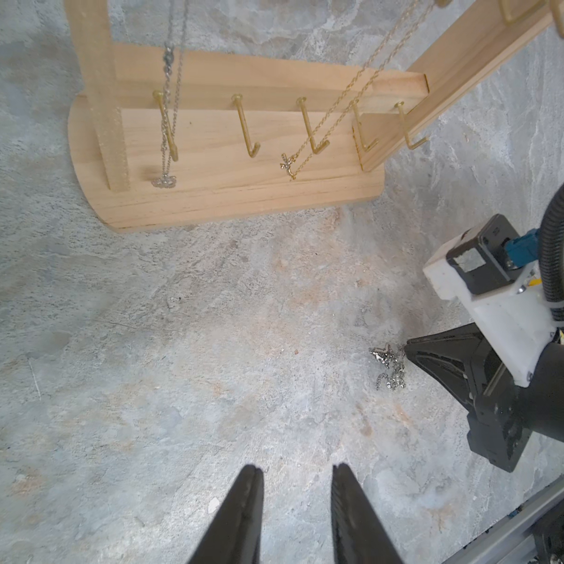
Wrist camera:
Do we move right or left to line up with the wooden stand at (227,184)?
left

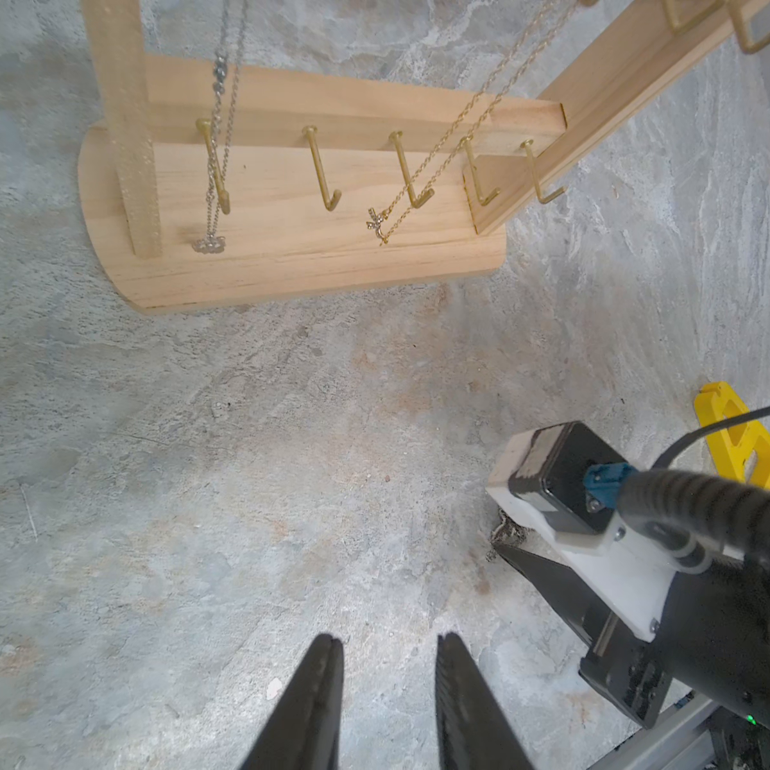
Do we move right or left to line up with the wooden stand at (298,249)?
left

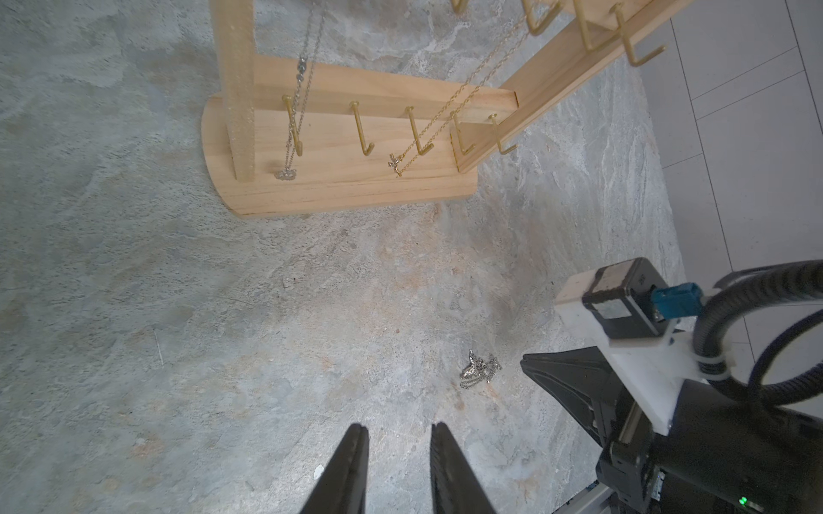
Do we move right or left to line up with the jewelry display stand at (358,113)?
left

